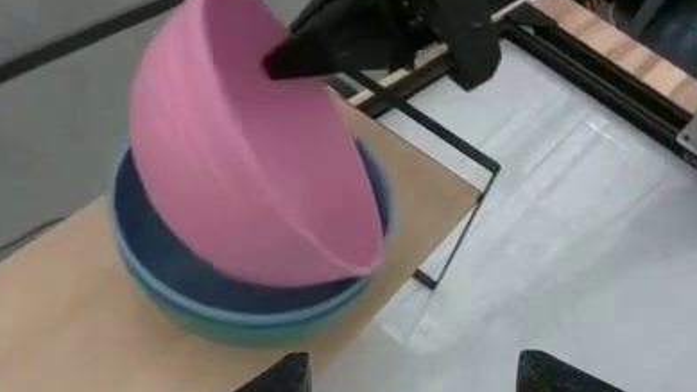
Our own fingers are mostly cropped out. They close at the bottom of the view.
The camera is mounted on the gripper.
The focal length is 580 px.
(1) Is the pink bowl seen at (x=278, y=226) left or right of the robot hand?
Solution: left
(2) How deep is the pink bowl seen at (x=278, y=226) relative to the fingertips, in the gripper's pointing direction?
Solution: about 0.15 metres
